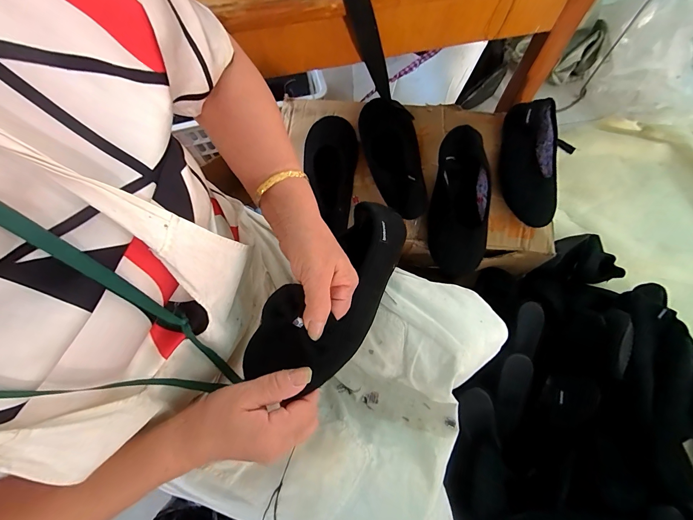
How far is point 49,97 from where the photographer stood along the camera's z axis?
157mm

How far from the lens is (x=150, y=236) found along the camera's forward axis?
0.654 feet

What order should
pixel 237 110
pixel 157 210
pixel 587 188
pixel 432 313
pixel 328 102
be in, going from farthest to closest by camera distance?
1. pixel 587 188
2. pixel 328 102
3. pixel 432 313
4. pixel 237 110
5. pixel 157 210

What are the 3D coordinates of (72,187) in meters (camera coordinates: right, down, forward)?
(-0.141, -0.037, 0.165)

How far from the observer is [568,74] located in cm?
99.8

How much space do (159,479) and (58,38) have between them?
0.309 m

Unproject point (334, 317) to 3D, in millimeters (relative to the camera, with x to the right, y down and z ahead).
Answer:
(-11, 55, 301)

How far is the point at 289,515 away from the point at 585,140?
117.1 centimetres

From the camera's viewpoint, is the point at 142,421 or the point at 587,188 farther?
the point at 587,188

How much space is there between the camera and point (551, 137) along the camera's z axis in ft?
1.987

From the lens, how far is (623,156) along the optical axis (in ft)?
3.075

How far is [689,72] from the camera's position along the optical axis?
3.428ft

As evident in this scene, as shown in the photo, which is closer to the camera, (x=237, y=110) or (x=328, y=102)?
(x=237, y=110)

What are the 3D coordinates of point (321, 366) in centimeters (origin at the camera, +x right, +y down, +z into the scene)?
(-2.3, 9.9, 29.5)

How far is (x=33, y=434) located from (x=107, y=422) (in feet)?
0.144

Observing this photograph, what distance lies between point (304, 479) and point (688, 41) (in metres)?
1.594

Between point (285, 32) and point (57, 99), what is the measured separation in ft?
1.186

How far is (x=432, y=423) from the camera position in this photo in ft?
1.424

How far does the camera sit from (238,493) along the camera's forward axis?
356 millimetres

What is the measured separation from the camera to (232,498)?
0.359m

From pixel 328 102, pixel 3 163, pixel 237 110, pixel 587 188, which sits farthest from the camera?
pixel 587 188

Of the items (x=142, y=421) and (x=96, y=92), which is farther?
(x=142, y=421)

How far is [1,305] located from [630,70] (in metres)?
1.357
